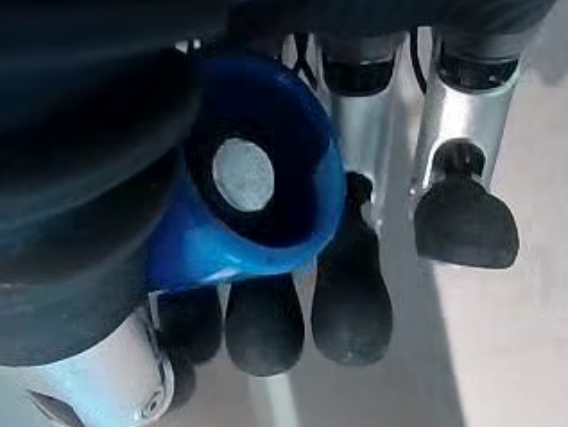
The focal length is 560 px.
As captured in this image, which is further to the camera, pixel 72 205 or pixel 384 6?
pixel 384 6

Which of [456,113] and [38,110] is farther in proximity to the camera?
[456,113]

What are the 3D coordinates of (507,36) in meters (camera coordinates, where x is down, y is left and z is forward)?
(-0.035, -0.045, 0.124)

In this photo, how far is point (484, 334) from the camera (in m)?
0.503

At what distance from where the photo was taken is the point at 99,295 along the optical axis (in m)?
0.070

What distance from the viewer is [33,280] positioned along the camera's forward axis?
0.205 feet

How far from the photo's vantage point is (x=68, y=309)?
2.69 inches

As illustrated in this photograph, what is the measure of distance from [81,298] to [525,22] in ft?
0.334

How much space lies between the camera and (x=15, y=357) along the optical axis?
0.073 meters

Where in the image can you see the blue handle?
(251, 189)

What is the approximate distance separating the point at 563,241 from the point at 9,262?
479mm

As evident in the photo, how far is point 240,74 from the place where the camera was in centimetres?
9.2

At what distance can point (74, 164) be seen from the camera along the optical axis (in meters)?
0.054

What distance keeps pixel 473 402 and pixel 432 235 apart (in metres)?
0.431

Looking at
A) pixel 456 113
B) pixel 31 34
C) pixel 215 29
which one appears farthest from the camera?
pixel 456 113

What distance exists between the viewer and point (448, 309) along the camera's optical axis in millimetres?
523

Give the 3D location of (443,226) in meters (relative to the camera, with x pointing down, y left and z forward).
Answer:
(0.004, -0.038, 0.136)

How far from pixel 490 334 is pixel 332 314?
1.413 ft
